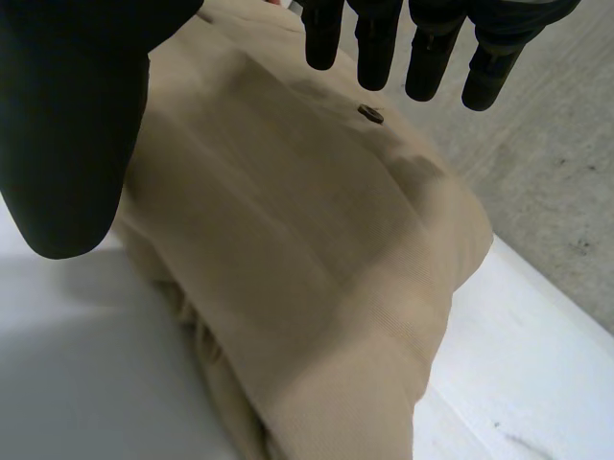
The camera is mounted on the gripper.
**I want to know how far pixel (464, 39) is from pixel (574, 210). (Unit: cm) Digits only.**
34.7

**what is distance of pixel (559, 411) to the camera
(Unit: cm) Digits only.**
23.3

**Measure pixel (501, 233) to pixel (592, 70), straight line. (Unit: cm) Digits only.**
27.8

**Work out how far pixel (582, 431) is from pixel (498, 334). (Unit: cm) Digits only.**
7.0

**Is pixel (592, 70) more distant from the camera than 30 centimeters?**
Yes.

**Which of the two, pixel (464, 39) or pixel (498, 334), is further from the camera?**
pixel (464, 39)

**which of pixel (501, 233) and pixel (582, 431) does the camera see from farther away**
pixel (501, 233)

